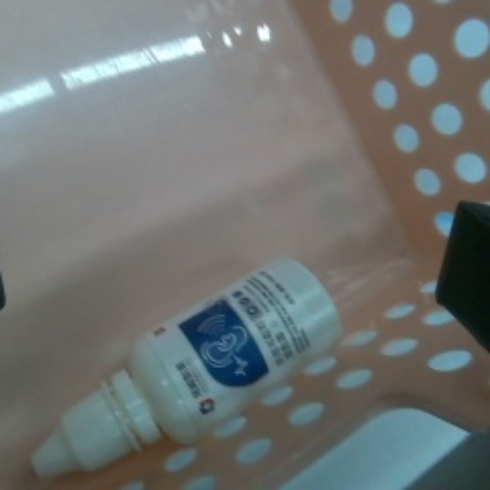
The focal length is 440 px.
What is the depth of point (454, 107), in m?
0.12
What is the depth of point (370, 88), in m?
0.14
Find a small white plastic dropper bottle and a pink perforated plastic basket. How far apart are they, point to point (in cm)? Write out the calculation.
Small white plastic dropper bottle: at (205, 372), depth ≈ 10.5 cm
Pink perforated plastic basket: at (480, 103), depth ≈ 11.1 cm
Gap in the image plane ≈ 9.6 cm
Depth gap = 11.1 − 10.5 = 0.6 cm
Distance = √(gap in the image plane² + depth gap²) = √(9.6² + 0.6²) = 9.6 cm
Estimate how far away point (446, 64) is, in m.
0.11
